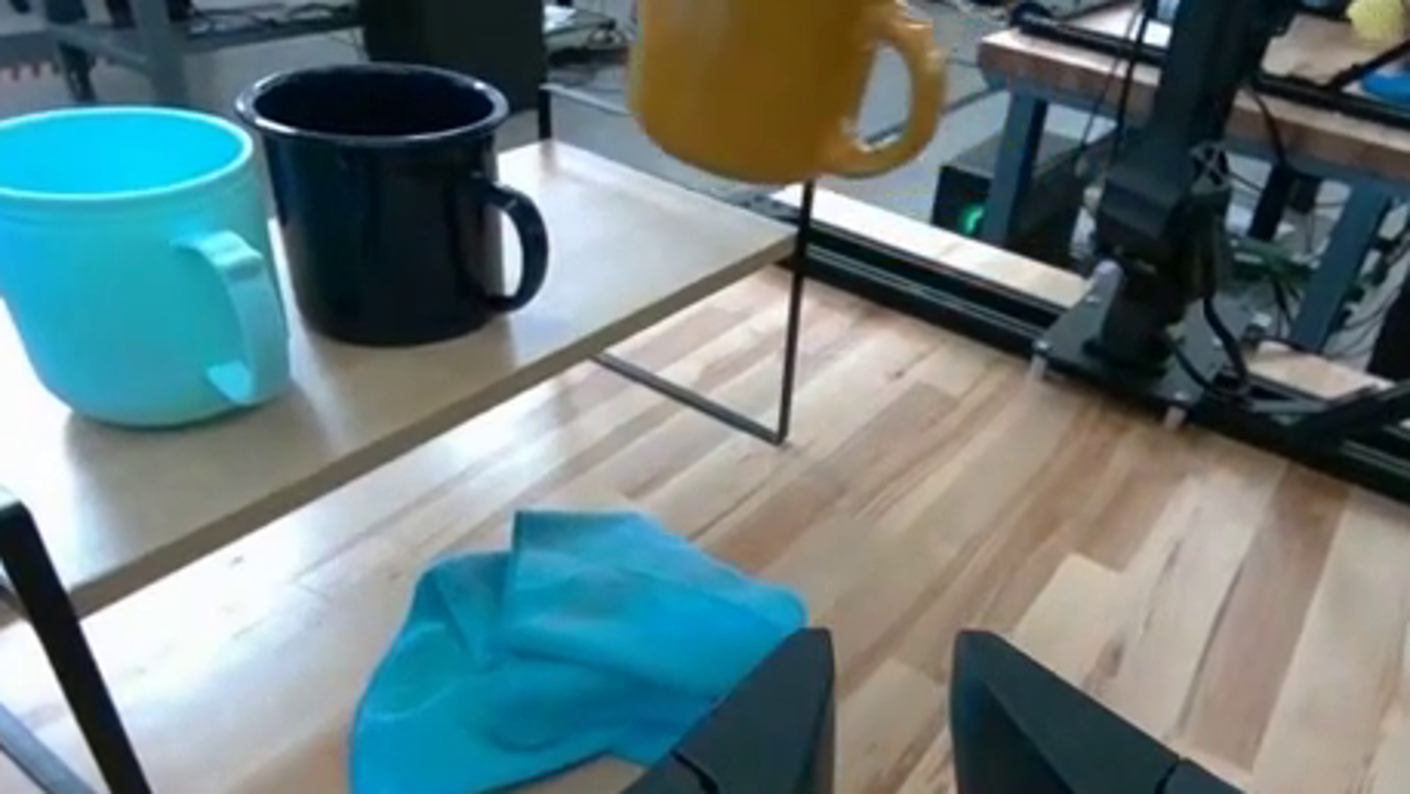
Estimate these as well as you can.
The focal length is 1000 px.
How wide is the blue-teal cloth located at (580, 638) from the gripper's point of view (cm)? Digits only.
19.5
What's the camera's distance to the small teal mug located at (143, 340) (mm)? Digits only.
324
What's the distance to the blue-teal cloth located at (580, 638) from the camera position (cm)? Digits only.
43.3
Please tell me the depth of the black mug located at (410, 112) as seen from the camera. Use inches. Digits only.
17.0
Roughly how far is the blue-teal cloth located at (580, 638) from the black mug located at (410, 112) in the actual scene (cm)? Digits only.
24.0
